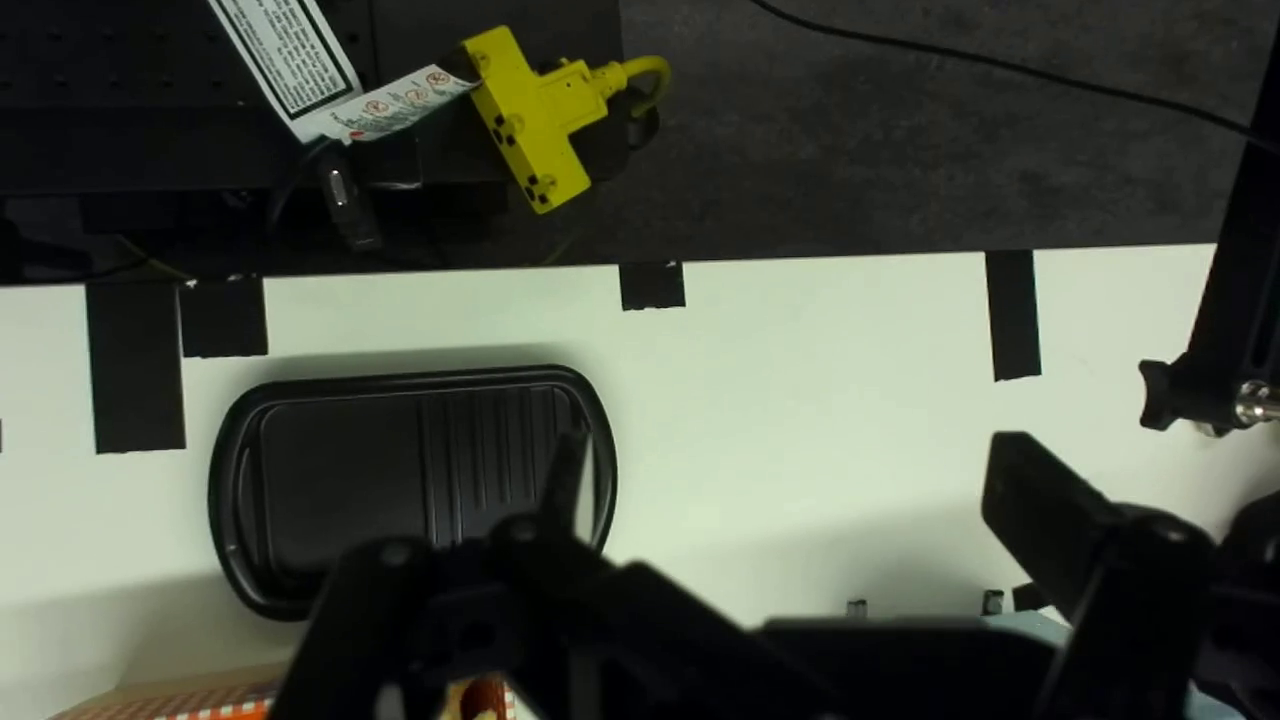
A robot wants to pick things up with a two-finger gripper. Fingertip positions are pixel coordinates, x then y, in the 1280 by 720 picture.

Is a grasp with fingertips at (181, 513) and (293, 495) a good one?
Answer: Yes

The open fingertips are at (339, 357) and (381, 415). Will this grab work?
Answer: Yes

